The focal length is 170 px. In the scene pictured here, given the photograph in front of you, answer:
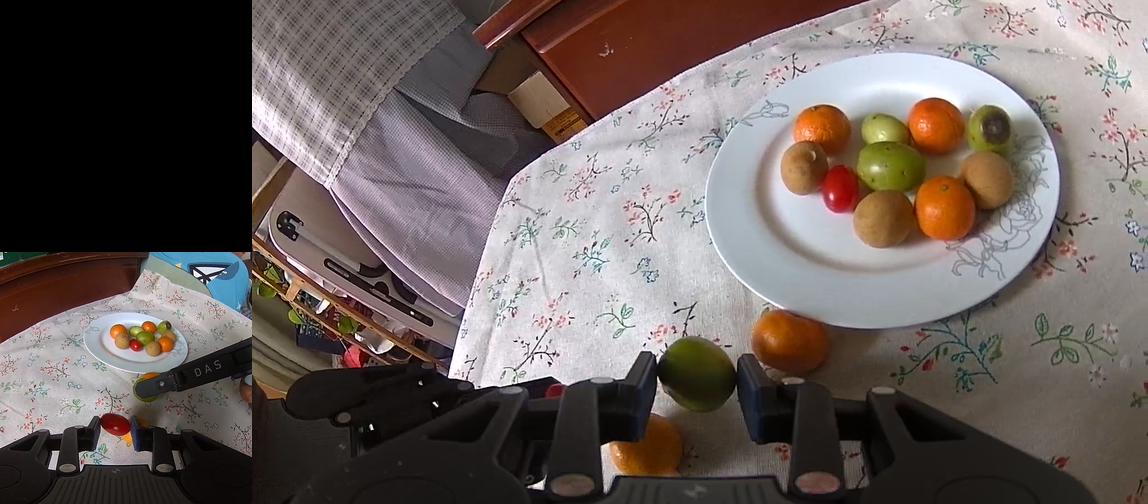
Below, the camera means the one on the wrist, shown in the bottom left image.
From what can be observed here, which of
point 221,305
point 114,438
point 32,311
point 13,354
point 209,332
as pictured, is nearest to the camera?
point 114,438

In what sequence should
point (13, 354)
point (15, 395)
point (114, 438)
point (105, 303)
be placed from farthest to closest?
point (105, 303) → point (13, 354) → point (15, 395) → point (114, 438)

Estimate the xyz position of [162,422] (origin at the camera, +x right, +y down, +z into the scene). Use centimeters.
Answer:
(5.0, 6.0, 21.6)

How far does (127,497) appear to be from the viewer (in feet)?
0.147

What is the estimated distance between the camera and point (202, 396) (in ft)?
0.823

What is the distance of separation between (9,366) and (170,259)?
0.476 meters

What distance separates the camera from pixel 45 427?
194 mm

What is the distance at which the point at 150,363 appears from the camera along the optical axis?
0.897 feet

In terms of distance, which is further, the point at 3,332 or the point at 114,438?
the point at 3,332

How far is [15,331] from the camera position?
0.302 meters

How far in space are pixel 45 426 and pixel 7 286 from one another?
278mm

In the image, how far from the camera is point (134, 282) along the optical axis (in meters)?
0.466

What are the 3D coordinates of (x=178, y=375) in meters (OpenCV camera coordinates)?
(0.039, -0.002, 0.119)

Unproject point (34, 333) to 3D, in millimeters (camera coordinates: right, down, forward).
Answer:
(-200, -99, 316)

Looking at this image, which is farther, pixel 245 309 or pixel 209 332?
pixel 245 309

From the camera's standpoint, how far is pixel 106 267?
1.190 ft

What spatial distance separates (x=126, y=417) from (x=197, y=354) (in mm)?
205

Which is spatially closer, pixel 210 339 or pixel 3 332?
pixel 3 332

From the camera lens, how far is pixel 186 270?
34.9cm

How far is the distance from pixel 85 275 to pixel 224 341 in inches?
15.46

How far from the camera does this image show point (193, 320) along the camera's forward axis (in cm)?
41.8

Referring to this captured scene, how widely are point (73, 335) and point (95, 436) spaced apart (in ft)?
0.884

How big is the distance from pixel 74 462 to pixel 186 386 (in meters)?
0.092
